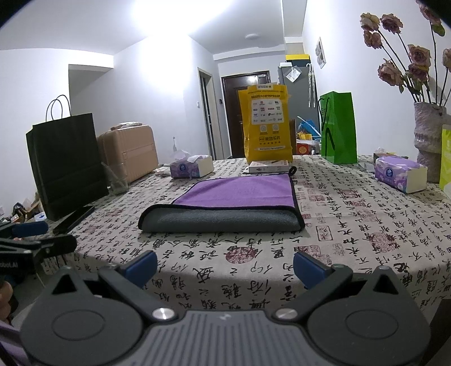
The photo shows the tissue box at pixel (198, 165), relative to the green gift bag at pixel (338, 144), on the left.
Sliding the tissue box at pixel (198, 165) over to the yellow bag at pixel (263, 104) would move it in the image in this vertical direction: up.
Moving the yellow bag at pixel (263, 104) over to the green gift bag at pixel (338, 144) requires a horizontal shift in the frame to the right.
